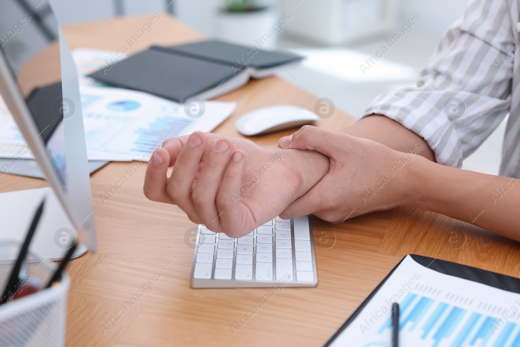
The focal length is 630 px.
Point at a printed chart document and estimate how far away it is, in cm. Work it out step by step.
Location: (139, 122)
Edge pixels: (84, 125), (234, 110)
Apparent size = sqrt((234 - 84)**2 + (125 - 110)**2) = 151 px
Physical size ~ 21.3 cm
Depth = focal length * physical size / apparent size = 630 * 21.3 / 151 = 88.9 cm
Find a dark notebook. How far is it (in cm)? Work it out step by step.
Location: (192, 70)
Edge pixels: (91, 76), (300, 59)
Apparent size = sqrt((300 - 91)**2 + (76 - 59)**2) = 210 px
Physical size ~ 34.3 cm
Depth = focal length * physical size / apparent size = 630 * 34.3 / 210 = 102.9 cm
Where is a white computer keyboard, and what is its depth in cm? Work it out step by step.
Location: (256, 256)
Edge pixels: (192, 265), (313, 250)
Apparent size = sqrt((313 - 192)**2 + (265 - 250)**2) = 122 px
Physical size ~ 12.4 cm
Depth = focal length * physical size / apparent size = 630 * 12.4 / 122 = 64.0 cm
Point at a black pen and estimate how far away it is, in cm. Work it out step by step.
Location: (64, 261)
Edge pixels: (47, 287), (82, 232)
Apparent size = sqrt((82 - 47)**2 + (287 - 232)**2) = 65 px
Physical size ~ 5.2 cm
Depth = focal length * physical size / apparent size = 630 * 5.2 / 65 = 50.4 cm
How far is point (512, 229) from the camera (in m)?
0.655
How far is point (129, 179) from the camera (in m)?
0.766
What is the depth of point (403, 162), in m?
0.707
